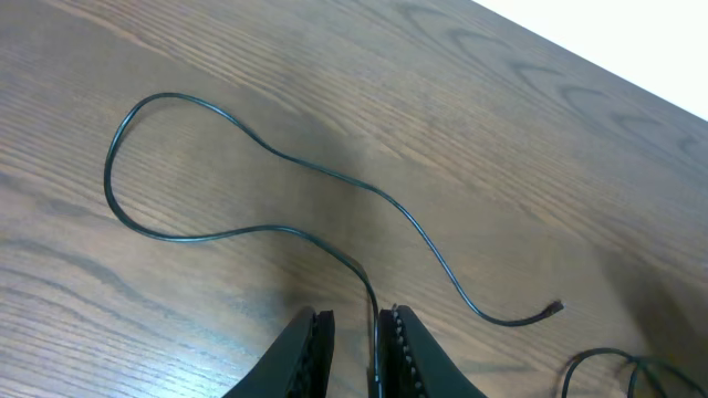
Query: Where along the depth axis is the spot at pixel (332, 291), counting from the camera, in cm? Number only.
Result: 36.4
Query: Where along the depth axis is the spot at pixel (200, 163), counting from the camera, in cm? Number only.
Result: 37.3
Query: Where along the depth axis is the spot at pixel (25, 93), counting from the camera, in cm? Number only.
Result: 35.0
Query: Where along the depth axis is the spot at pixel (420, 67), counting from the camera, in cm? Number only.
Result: 50.9
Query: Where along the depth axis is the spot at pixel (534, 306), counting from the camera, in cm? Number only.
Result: 42.0
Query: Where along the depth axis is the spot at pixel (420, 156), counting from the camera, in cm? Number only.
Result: 45.4
